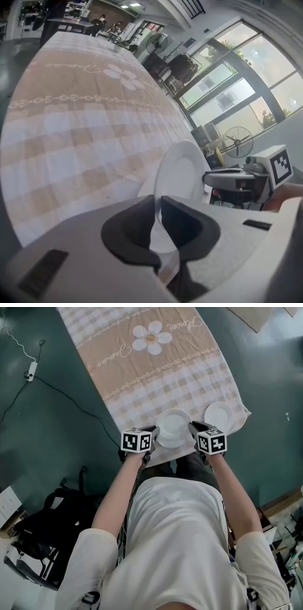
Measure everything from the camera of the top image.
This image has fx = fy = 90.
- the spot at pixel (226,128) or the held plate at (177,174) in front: The held plate at (177,174)
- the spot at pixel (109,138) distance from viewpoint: 16 cm
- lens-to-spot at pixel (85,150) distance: 12 cm
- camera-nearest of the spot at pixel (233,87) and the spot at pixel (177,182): The spot at pixel (177,182)
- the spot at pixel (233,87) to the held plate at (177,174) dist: 359 cm
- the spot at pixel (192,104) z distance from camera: 288 cm
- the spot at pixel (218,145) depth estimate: 209 cm
